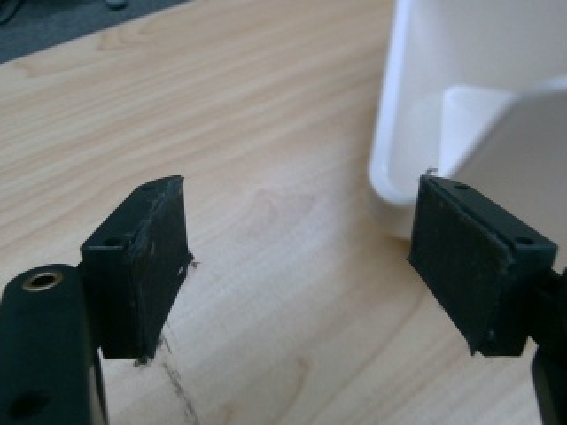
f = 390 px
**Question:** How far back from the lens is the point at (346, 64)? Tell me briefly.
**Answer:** About 0.265 m from the camera.

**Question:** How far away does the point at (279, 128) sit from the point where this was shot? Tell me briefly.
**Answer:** The point at (279, 128) sits about 0.231 m away.

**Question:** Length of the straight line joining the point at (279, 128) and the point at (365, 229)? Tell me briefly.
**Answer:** ~0.082 m

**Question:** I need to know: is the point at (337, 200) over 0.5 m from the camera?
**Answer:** no

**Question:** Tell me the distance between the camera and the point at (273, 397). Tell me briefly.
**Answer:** The depth is 0.155 m.

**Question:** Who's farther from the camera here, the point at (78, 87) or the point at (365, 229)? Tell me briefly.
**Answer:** The point at (78, 87).

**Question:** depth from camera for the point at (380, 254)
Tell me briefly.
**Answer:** I'd estimate 0.188 m.

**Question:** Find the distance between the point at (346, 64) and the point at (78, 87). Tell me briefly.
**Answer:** Best guess: 0.180 m.

